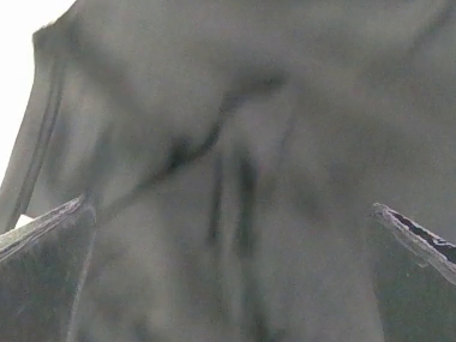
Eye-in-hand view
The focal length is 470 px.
**Still short of the black cloth at 310,45 after the jaws advance 20 centimetres straight ahead? (yes/no)**
no

**Say whether the arm needs to shift left or right to align with the black cloth at 310,45.**
right

